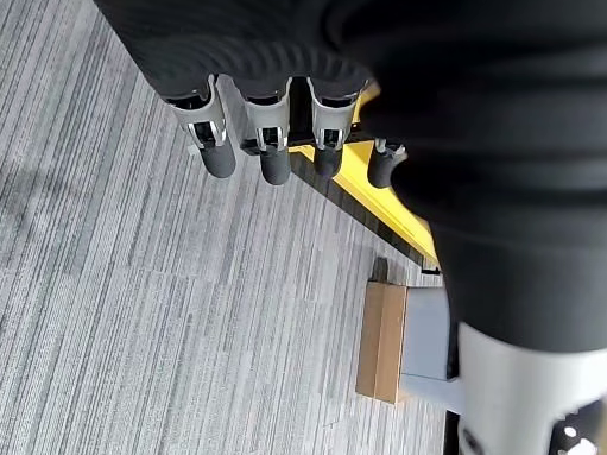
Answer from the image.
- lens-to-spot at (563, 367) distance (inches): 3
- closest to lens, the spot at (293, 2) or the spot at (126, 371): spot at (293, 2)
- the spot at (484, 277)-to-spot at (364, 315) depth gap (inches): 42
- measured depth of the spot at (535, 429) (inches): 3
